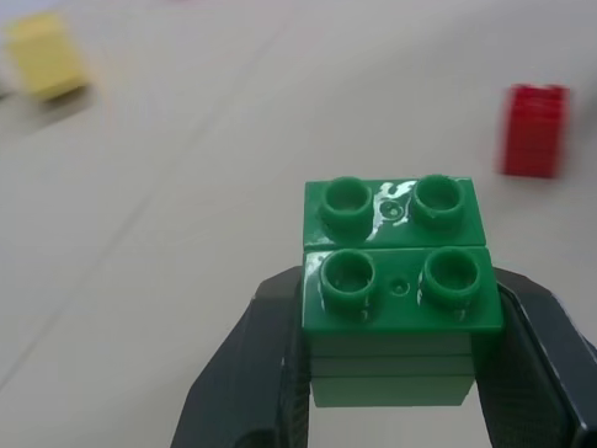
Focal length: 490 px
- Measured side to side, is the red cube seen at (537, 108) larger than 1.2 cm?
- yes
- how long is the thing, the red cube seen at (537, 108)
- about 1.9 in
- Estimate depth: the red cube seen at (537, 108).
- about 9.9 in
